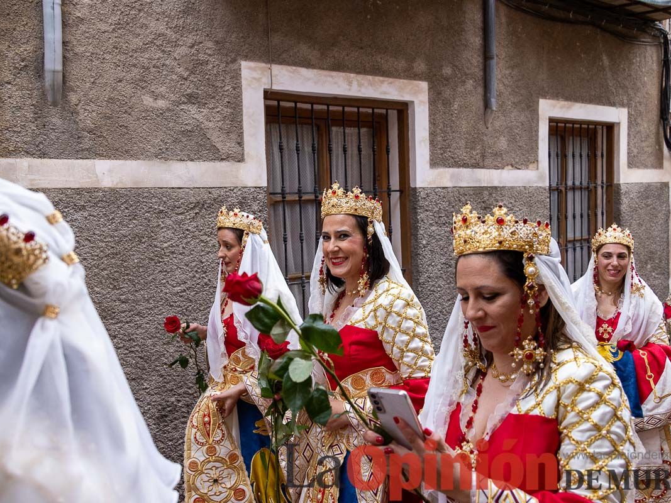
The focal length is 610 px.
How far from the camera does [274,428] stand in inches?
108

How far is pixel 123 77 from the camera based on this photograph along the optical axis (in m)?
4.12

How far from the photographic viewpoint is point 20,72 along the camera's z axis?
12.2 feet

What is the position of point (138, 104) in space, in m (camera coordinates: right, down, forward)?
(-1.33, -1.00, 4.18)

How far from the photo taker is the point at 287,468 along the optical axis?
11.5 feet

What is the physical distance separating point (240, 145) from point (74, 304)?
335 centimetres

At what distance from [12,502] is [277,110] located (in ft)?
13.9

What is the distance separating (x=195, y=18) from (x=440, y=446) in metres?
3.67

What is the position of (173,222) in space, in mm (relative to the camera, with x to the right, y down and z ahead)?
(-1144, -203, 4374)

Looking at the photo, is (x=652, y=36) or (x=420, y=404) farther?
(x=652, y=36)

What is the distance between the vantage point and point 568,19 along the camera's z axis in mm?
7172

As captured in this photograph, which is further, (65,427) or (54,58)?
(54,58)

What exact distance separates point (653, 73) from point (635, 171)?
1.47 meters

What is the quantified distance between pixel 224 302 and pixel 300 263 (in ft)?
4.75

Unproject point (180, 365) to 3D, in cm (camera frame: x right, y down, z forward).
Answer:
(-107, 79, 428)

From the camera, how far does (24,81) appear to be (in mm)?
3742

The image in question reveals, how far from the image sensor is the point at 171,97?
4.34 meters

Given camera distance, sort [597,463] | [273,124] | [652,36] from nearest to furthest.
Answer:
1. [597,463]
2. [273,124]
3. [652,36]

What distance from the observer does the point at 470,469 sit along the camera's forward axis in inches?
79.3

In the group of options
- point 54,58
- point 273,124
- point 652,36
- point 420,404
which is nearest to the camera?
point 420,404

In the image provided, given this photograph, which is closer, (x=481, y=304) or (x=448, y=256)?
(x=481, y=304)

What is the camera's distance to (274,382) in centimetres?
267

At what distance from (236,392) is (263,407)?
0.20 m
